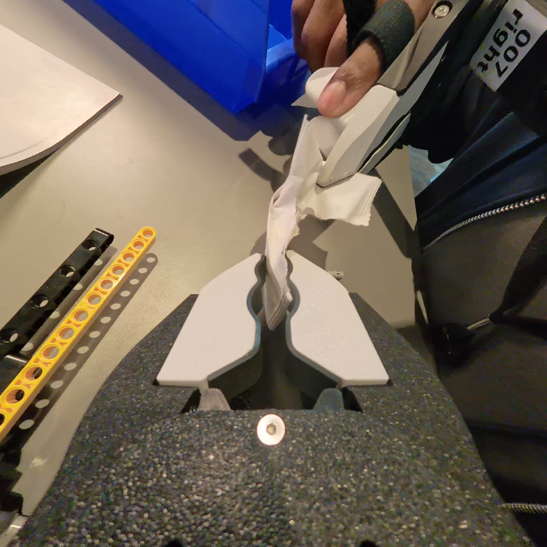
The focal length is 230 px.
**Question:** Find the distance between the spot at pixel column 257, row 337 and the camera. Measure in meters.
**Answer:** around 0.08 m

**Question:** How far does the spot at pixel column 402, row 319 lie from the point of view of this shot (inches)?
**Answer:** around 8 in

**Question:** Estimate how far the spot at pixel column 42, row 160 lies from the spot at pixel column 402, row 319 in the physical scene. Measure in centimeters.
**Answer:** around 28 cm

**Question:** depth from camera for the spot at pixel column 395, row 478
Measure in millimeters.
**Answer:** around 43 mm

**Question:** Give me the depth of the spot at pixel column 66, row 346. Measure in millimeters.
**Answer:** around 93 mm

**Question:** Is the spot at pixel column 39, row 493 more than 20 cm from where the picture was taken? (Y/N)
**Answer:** N

